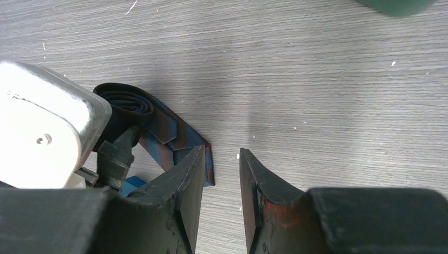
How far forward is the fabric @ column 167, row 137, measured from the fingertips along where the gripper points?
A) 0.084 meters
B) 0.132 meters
A
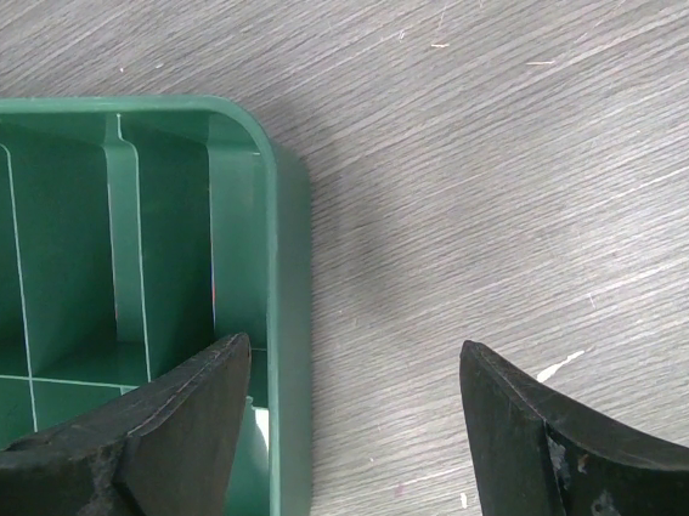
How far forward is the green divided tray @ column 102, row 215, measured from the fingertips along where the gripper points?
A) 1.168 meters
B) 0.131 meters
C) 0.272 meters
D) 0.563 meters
B
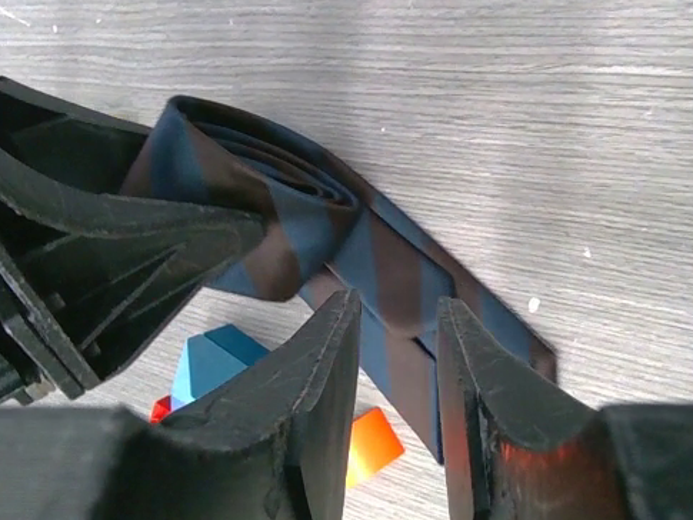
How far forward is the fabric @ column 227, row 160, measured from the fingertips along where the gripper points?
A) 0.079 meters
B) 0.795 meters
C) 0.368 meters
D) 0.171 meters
A
